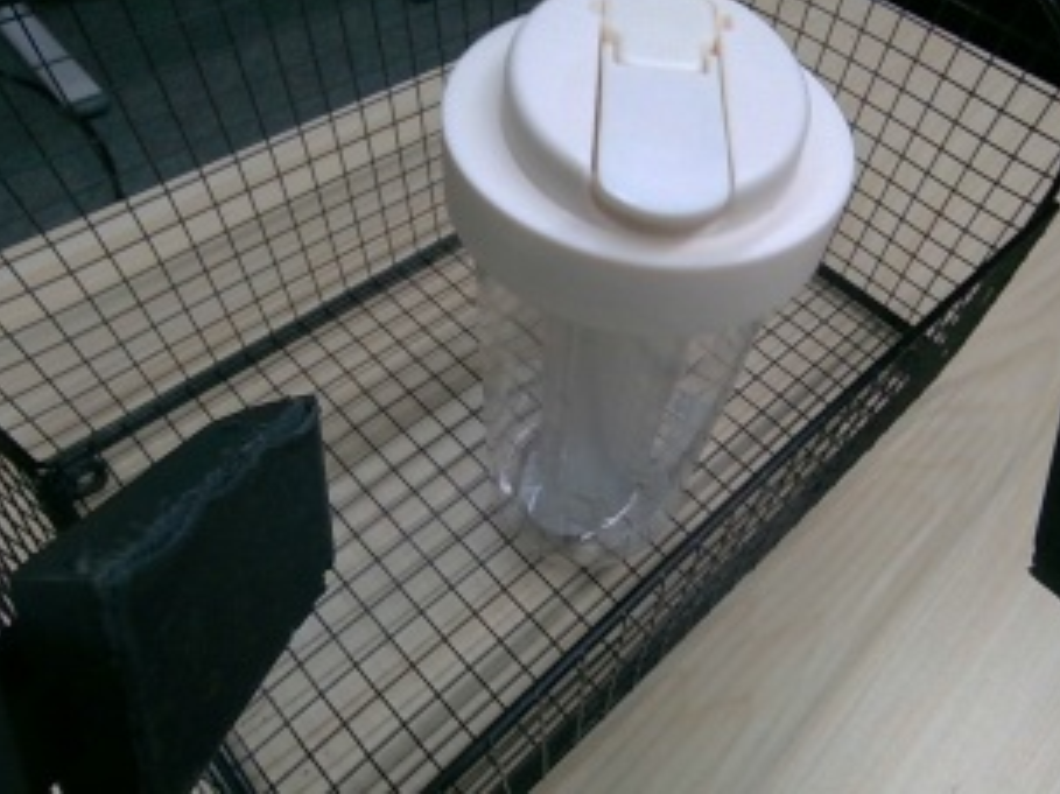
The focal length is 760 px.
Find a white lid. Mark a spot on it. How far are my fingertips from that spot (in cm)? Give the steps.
Where the fingertips would meet: pixel (680, 425), depth: about 11.4 cm
White lid: pixel (648, 138), depth: about 13.0 cm
Forward = object depth - fingertip depth = 13.0 - 11.4 = 1.6 cm
Right of the fingertips: about -0.4 cm
Down from the fingertips: about -4.8 cm
Distance = sqrt(forward^2 + right^2 + down^2) = sqrt(1.6^2 + (-0.4)^2 + (-4.8)^2) = 5.1 cm
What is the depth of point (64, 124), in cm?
137.3
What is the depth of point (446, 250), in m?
0.379
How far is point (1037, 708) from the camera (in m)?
0.269
